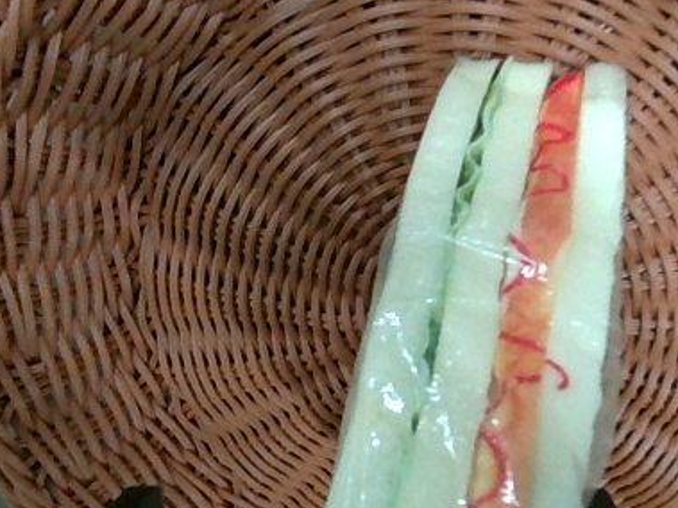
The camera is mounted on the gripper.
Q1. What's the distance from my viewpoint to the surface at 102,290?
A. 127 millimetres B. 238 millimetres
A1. B

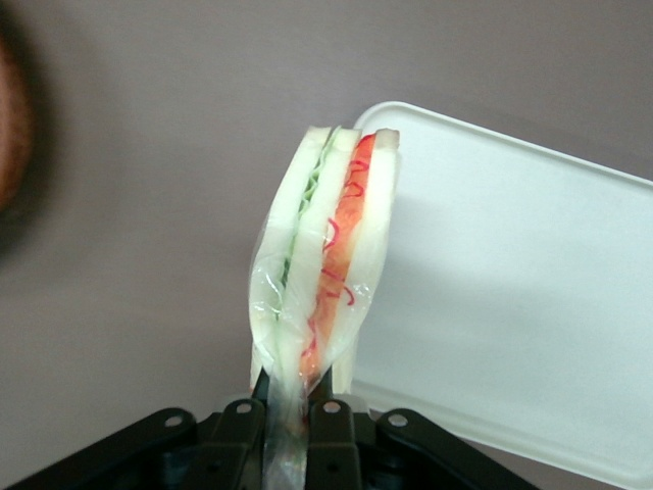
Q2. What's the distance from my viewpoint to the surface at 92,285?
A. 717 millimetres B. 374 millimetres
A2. B

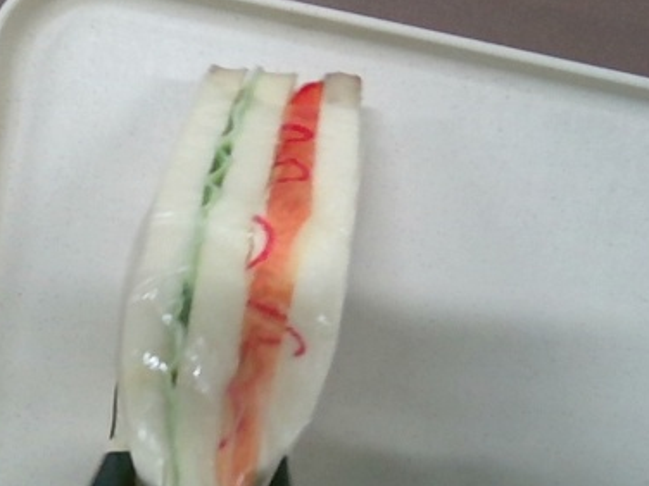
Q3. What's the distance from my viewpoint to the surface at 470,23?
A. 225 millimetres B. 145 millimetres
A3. A

